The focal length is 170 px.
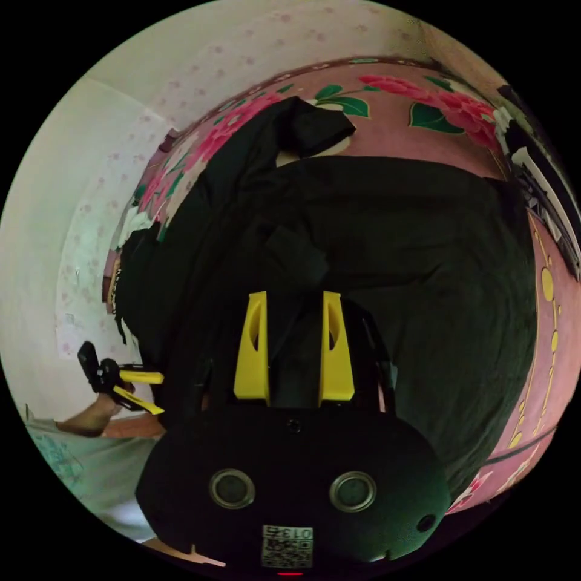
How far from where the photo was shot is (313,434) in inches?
1.68

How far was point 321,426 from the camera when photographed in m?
0.04

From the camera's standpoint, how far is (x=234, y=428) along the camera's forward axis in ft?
0.14

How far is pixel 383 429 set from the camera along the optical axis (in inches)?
1.65

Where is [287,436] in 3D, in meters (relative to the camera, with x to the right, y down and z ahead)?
(-0.002, 0.042, 0.042)

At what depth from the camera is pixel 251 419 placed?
4.6 centimetres

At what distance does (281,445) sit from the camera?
40 mm

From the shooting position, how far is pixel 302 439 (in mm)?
41

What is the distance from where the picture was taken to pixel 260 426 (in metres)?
0.04

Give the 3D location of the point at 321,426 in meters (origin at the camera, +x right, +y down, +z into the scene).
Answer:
(0.009, 0.041, 0.045)

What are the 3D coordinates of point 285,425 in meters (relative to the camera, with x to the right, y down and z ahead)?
(-0.002, 0.040, 0.045)

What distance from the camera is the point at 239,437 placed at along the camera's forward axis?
1.61 inches
